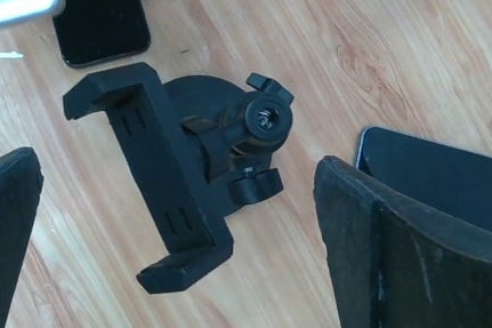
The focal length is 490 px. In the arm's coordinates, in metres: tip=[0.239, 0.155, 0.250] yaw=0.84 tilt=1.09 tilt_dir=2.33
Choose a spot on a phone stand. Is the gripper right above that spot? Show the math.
Phone stand: pixel (201, 129)
Going straight down, the gripper lands at: (172, 165)
Gap right in the picture ≈ 0.011 m
Gap up in the picture ≈ 0.013 m
Picture right, in the arm's axes = (cos(yaw), sin(yaw)) = (cos(0.84), sin(0.84)) = (0.667, 0.745)
Picture up, in the arm's axes = (-sin(yaw), cos(yaw)) = (-0.745, 0.667)
Move = gap right · picture right + gap up · picture up = 0.011 · (0.667, 0.745) + 0.013 · (-0.745, 0.667) = (-0.002, 0.017) m
New position = tip + move = (0.239, 0.155) + (-0.002, 0.017) = (0.237, 0.172) m
Distance to move = √((-0.002)² + 0.017²) = 0.017 m
Lined up (within 0.02 m)? 0.017 < 0.02, so yes
